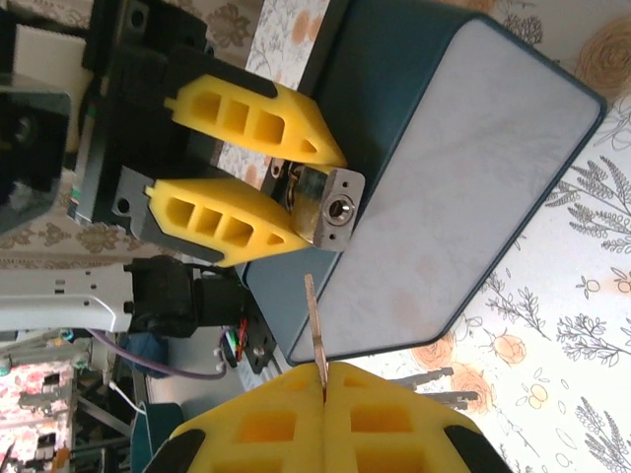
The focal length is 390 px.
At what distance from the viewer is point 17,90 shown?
0.100 metres

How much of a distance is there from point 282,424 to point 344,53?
0.147 metres

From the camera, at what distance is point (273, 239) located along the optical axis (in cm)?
15.3

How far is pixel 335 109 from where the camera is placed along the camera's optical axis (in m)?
0.166

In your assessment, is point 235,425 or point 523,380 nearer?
point 235,425

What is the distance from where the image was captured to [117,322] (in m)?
0.403

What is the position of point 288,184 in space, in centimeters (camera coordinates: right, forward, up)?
(-1.3, 16.8, 2.2)

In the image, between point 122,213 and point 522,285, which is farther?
point 522,285

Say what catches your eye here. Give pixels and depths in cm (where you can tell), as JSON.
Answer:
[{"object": "dark-blue box", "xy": [444, 167], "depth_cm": 15.7}, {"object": "padlock", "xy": [335, 203], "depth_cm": 13.8}, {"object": "key", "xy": [314, 315]}]

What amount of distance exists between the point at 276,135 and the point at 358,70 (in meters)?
0.046

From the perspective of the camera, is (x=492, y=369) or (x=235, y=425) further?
(x=492, y=369)

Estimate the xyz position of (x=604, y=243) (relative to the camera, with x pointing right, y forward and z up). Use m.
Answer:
(0.140, 0.186, -0.004)

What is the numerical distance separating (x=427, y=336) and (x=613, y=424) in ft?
0.324

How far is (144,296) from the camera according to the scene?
0.419m

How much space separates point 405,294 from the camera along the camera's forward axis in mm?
201

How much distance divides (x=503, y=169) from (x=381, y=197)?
67 millimetres

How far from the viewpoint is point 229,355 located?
531mm

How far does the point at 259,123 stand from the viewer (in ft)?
0.456
